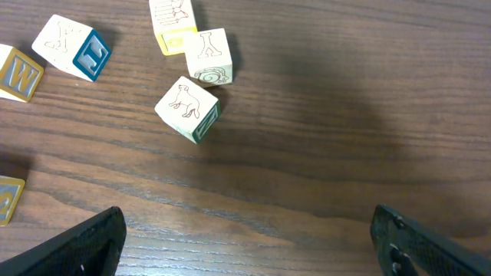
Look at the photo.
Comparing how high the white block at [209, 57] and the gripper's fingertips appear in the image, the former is higher.
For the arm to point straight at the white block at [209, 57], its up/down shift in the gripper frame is 5.0 centimetres up.
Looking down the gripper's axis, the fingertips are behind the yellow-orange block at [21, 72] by 10.4 centimetres.
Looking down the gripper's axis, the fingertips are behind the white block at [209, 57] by 10.2 centimetres.
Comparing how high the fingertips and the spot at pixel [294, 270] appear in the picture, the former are higher.
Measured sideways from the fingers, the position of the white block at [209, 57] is 2.4 centimetres left.
